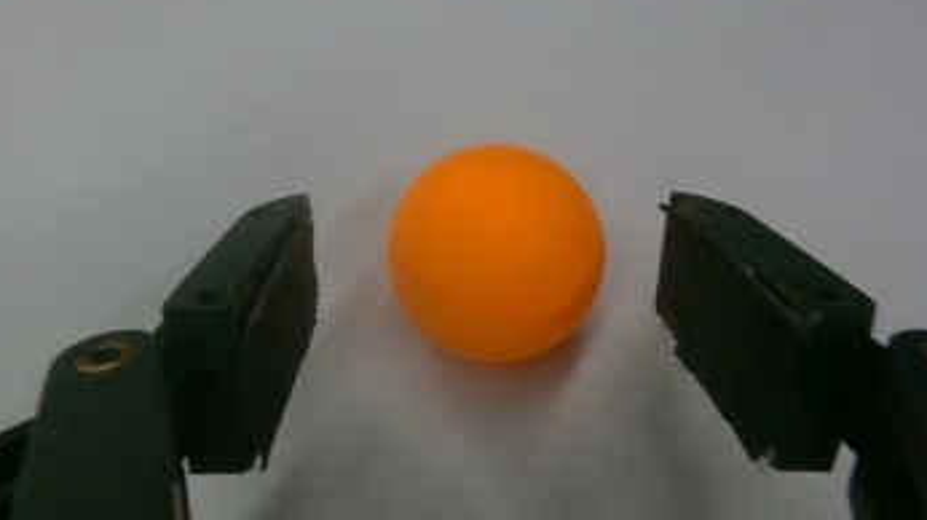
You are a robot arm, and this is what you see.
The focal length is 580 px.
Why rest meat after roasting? Resting lets the juices settle back through the meat so fewer run out when it's cut.
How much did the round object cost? Can't tell from the photo.
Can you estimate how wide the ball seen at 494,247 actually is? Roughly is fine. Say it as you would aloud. Four centimetres.
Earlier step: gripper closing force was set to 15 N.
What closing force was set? The closing force was set to 15 N.
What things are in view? An orange ball sits on a pale surface between two dark gripper fingers.
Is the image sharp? No, it's slightly soft and grainy.
